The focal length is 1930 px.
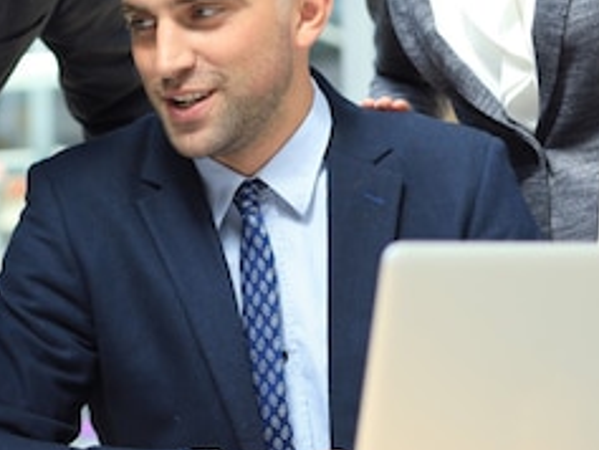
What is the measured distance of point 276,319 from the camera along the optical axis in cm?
203

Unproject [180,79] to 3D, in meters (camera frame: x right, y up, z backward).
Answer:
(-0.13, 0.15, -2.03)

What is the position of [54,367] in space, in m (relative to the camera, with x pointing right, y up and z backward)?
(-0.26, -0.15, -2.04)

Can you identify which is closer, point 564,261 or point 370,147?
point 564,261

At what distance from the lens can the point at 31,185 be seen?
2143mm

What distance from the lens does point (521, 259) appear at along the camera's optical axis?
1.22 meters

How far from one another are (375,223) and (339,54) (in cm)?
252

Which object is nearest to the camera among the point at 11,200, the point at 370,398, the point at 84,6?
the point at 370,398

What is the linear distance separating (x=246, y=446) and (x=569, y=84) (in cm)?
56

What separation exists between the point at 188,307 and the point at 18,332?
19 cm

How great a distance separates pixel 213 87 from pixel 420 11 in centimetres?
34

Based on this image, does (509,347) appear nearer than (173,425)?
Yes

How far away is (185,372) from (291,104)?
0.33 meters

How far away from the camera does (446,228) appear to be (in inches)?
82.2

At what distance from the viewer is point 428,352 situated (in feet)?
3.86

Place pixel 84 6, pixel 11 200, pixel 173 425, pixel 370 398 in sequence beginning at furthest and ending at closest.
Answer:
pixel 11 200 > pixel 84 6 > pixel 173 425 > pixel 370 398

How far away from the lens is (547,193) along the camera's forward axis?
7.28ft

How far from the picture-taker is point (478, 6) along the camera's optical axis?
88.6 inches

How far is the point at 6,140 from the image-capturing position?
19.9 ft

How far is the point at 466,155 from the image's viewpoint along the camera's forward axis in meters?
2.13

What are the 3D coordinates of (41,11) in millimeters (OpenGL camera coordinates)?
(-347, 287, -2583)

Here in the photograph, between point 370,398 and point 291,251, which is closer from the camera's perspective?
point 370,398

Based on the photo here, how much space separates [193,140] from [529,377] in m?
0.82
